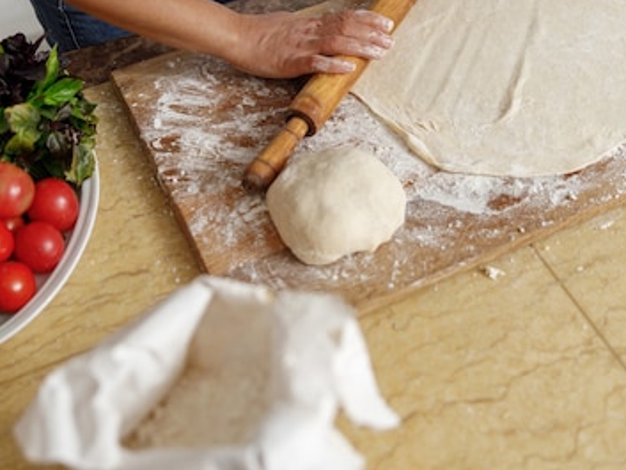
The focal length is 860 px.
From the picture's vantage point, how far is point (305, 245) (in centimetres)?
111

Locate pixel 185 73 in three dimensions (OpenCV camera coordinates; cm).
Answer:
(-21, -26, 139)

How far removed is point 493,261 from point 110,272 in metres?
0.52

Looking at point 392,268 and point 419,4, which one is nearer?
point 392,268

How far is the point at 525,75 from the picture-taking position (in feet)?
4.29

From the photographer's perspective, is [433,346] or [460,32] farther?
[460,32]

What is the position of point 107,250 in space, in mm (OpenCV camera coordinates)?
(-286, 22, 1203)

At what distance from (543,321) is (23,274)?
664mm

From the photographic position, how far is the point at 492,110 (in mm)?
1282

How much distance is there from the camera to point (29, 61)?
3.99 feet

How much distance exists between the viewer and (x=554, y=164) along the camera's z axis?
1.20 meters

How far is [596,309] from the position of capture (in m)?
1.08

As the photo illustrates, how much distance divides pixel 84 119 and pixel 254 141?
246mm

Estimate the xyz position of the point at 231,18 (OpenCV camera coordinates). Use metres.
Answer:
(-0.12, -0.33, 1.30)

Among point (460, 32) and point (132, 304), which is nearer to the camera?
point (132, 304)

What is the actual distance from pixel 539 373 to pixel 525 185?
0.29 meters

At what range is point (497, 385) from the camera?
1.02 metres

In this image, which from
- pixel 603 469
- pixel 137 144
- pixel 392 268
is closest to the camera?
pixel 603 469

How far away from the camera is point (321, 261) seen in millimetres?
1124

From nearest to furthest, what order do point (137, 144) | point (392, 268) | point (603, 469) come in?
point (603, 469) < point (392, 268) < point (137, 144)

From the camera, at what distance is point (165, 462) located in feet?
2.38

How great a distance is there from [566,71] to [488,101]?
0.14m

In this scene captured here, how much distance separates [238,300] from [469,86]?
64cm
